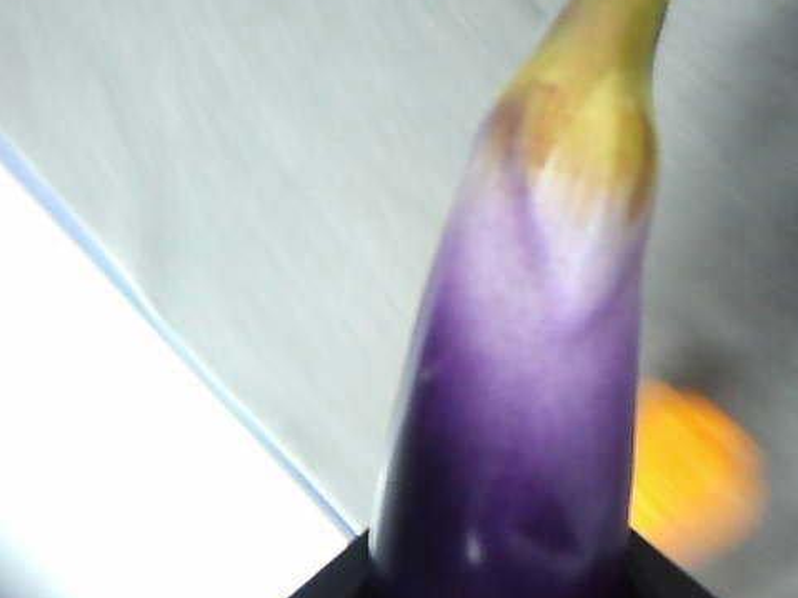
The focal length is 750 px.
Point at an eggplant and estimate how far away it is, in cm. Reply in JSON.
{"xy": [498, 532], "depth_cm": 8.1}
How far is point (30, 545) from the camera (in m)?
0.29
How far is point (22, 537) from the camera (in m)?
0.29
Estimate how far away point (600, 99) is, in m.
0.09
